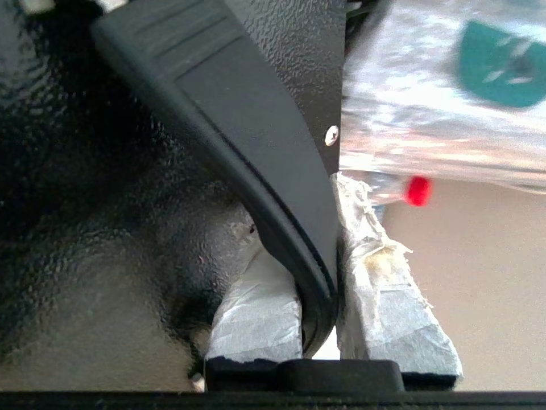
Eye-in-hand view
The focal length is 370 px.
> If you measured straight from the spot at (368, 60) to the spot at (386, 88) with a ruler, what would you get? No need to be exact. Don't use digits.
One inch
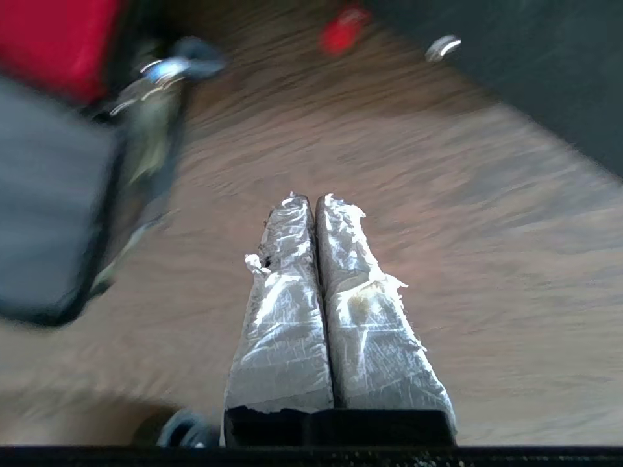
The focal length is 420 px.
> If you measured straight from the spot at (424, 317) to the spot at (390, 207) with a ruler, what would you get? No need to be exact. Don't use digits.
Six inches
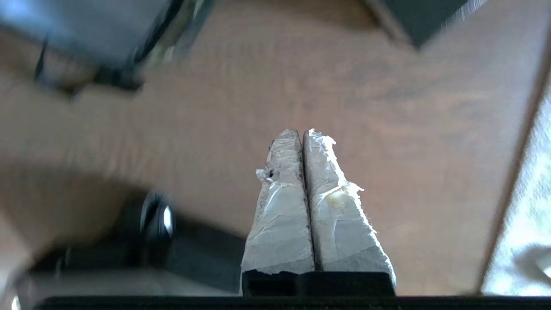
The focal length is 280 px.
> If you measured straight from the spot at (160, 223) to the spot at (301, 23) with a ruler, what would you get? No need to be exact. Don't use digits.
Nineteen inches
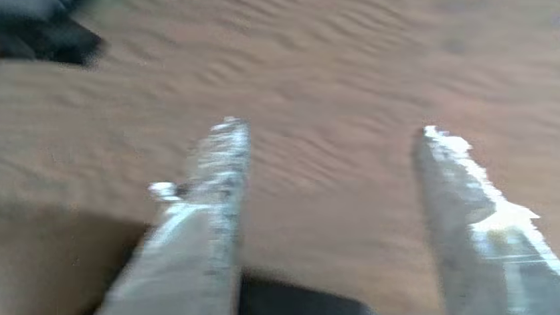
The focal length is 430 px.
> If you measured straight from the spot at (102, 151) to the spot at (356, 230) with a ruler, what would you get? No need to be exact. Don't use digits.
Twelve inches
